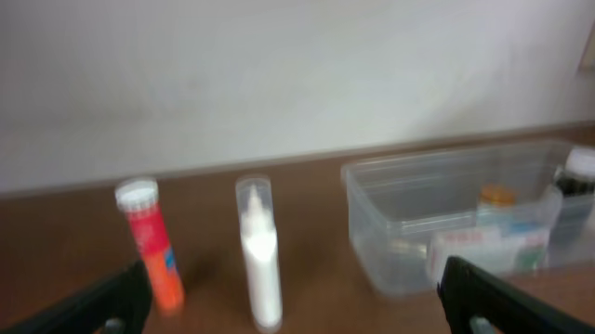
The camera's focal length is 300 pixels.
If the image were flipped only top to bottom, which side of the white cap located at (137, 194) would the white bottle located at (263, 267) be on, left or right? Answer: right
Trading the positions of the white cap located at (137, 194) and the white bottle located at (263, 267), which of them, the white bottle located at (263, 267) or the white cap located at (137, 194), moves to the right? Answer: the white cap
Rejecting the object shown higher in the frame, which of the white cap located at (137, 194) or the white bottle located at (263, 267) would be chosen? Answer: the white bottle
